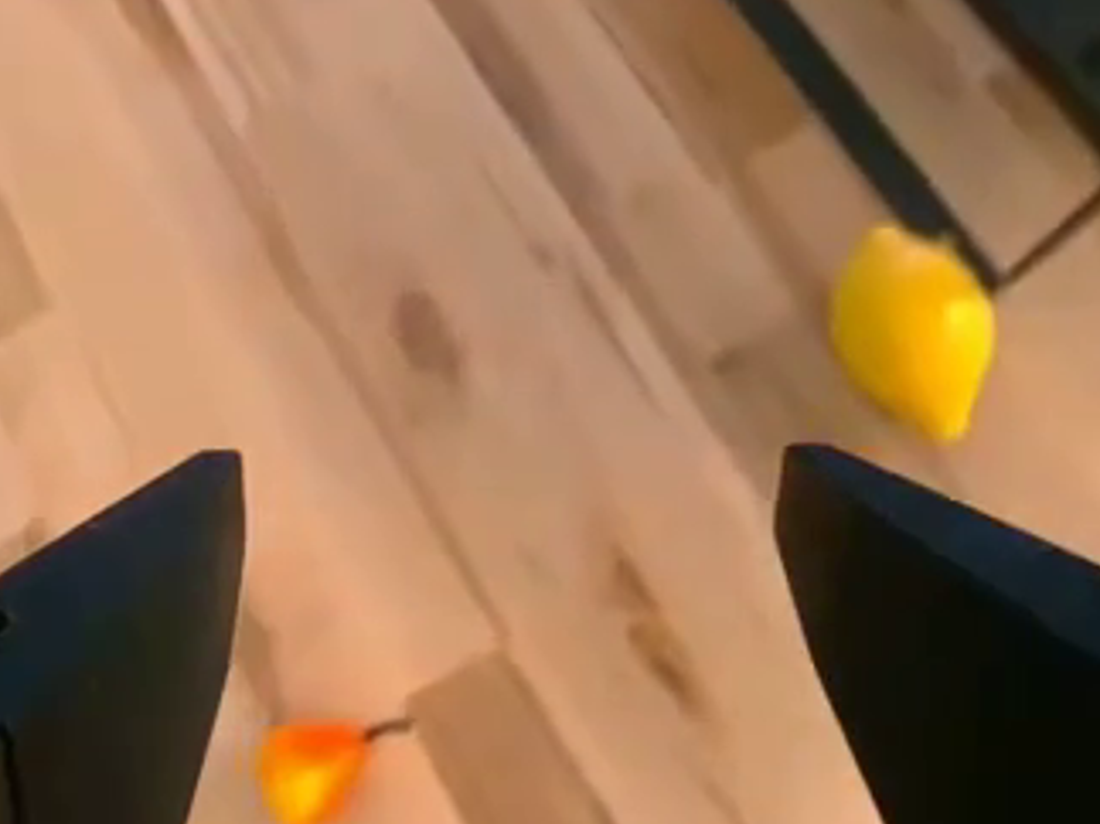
Q1. How wide do my fingers need to spread to hold the yellow lemon?
[A] 0.022 m
[B] 0.031 m
[C] 0.015 m
[D] 0.046 m
A1. [D] 0.046 m

Q2. If I'm looking through this camera, how far away is the yellow lemon?
[A] 0.178 m
[B] 0.931 m
[C] 0.536 m
[D] 0.309 m
A2. [D] 0.309 m

